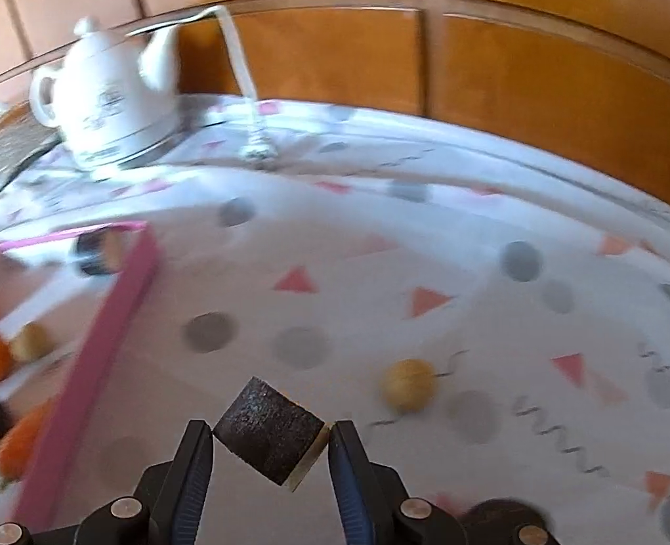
The spot at (328, 479) has a depth from the camera of 0.17 m.
Comparing the spot at (376, 524) with the spot at (140, 215), the object at greater depth is the spot at (140, 215).
The segment joining the spot at (376, 524) and the spot at (328, 479) has a length of 0.11 m.
The straight-line distance between the spot at (444, 446) and the spot at (62, 209) is 0.42 m.
The image puts the spot at (62, 209) at a depth of 0.36 m.
Of the two, the spot at (460, 276) and the spot at (444, 446), the farther is the spot at (460, 276).
